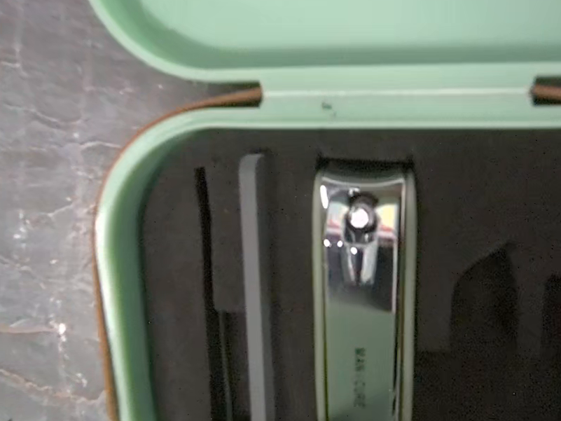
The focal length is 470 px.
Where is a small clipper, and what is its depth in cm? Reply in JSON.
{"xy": [361, 197], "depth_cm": 8.5}
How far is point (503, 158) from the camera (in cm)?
8.2
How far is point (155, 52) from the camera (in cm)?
9.2
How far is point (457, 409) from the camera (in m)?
0.096
